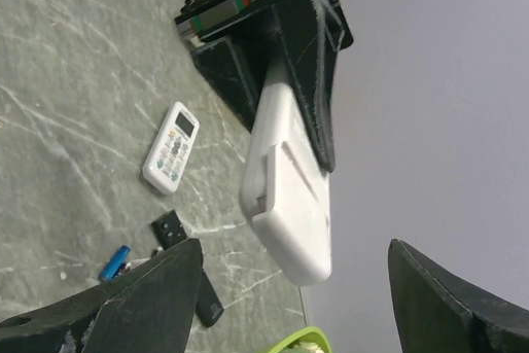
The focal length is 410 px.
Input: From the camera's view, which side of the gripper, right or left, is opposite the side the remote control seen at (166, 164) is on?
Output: Right.
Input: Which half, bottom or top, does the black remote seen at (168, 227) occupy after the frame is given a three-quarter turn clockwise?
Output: Bottom.
